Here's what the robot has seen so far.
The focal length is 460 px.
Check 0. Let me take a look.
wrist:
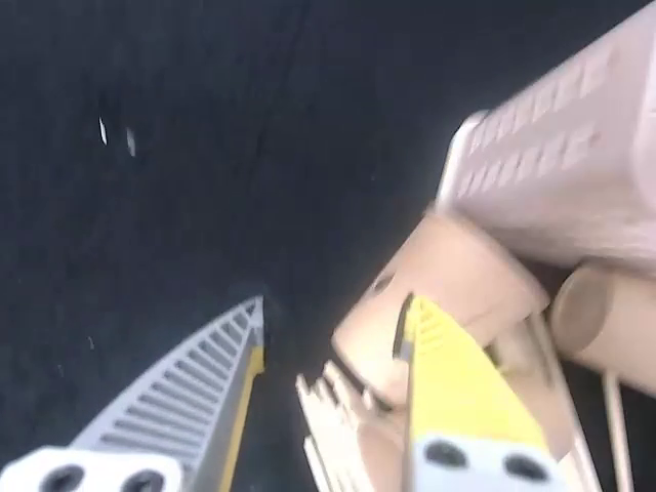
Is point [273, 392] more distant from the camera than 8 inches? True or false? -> true
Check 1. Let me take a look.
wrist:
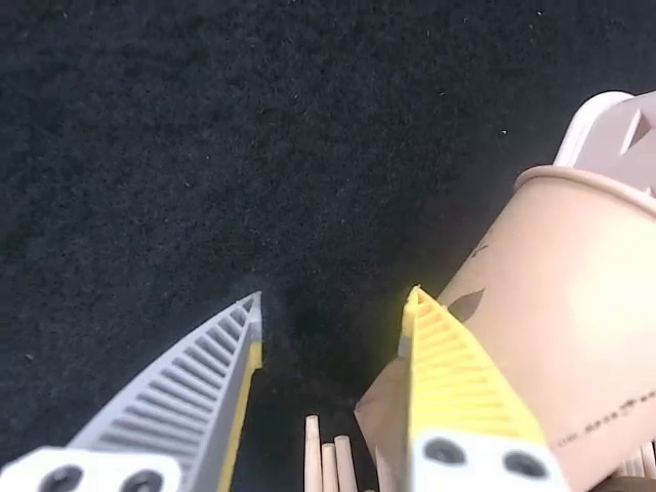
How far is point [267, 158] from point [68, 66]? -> 2.6 inches
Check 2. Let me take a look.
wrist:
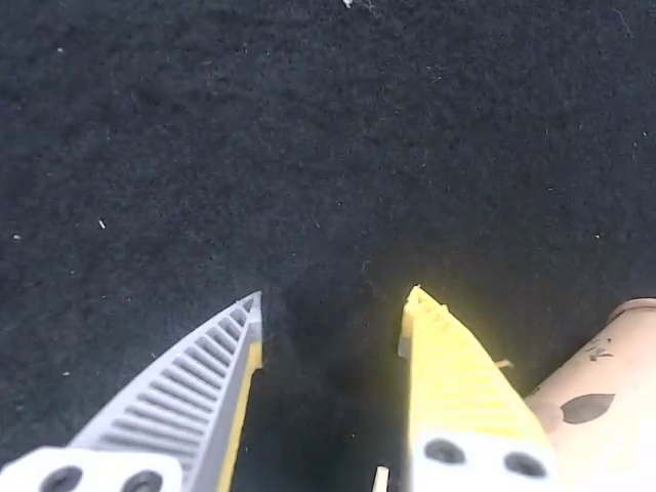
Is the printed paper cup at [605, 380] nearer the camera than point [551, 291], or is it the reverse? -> the printed paper cup at [605, 380]
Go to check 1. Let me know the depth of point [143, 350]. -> 5.4 inches
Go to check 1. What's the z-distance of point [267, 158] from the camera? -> 6.0 inches
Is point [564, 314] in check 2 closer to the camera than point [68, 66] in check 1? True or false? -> false
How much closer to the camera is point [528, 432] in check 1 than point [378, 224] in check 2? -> 3.2 inches
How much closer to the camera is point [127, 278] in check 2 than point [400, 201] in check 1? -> 1.0 inches
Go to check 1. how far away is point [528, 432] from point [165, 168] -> 4.7 inches
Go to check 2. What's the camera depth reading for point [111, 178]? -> 5.5 inches
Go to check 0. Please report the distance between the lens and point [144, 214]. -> 10.0 inches
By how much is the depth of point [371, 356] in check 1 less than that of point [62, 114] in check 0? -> 3.8 inches
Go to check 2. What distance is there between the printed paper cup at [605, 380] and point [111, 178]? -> 6.1 inches
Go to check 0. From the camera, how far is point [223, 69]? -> 10.2 inches
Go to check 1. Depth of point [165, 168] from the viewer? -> 5.7 inches
